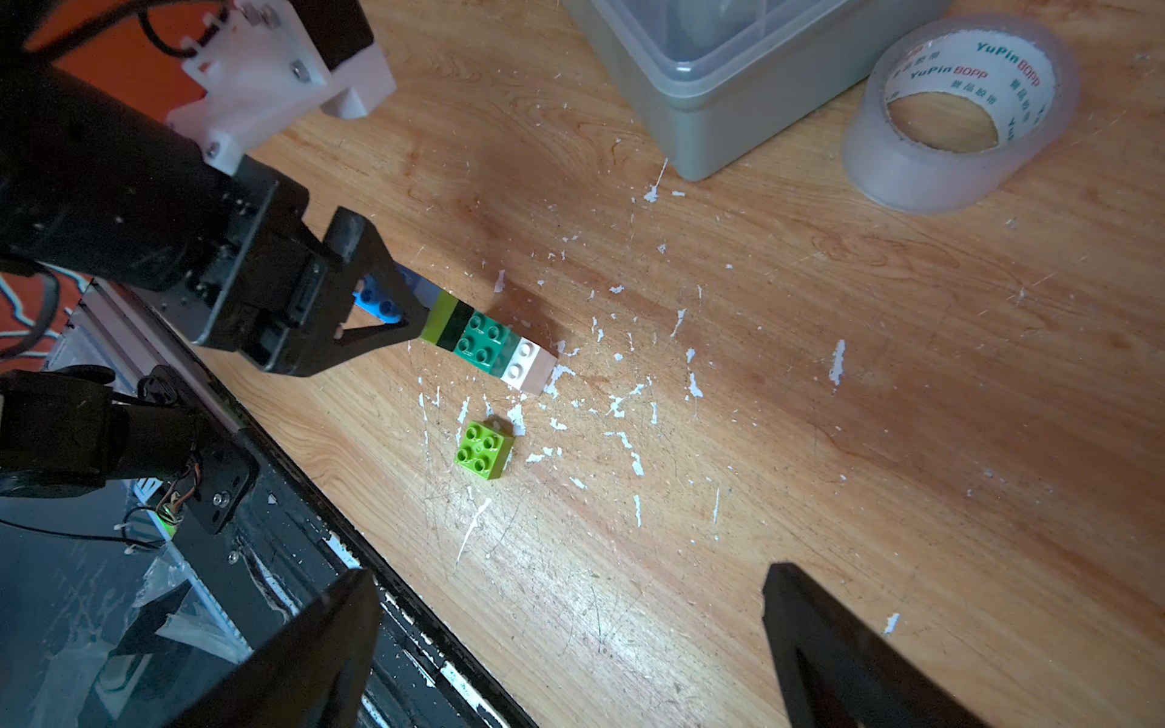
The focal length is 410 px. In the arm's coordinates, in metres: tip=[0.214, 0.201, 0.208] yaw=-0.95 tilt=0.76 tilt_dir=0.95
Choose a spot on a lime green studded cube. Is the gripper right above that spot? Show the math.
Lime green studded cube: at (483, 453)
Going straight down, the gripper lands at: (657, 509)
Gap right in the picture ~ -0.124 m
Gap up in the picture ~ 0.035 m
Picture right, in the arm's axes = (cos(yaw), sin(yaw)) = (cos(-0.95), sin(-0.95)) = (0.582, -0.813)
Picture up, in the arm's axes = (-sin(yaw), cos(yaw)) = (0.813, 0.582)
Move = gap right * picture right + gap up * picture up = -0.124 * (0.582, -0.813) + 0.035 * (0.813, 0.582) = (-0.044, 0.121) m
Target = tip + move = (0.214, 0.201) + (-0.044, 0.121) = (0.170, 0.322) m
Length of the move = sqrt((-0.044)**2 + 0.121**2) = 0.129 m
Lined up (within 0.02 m)? 0.129 >= 0.02, so no
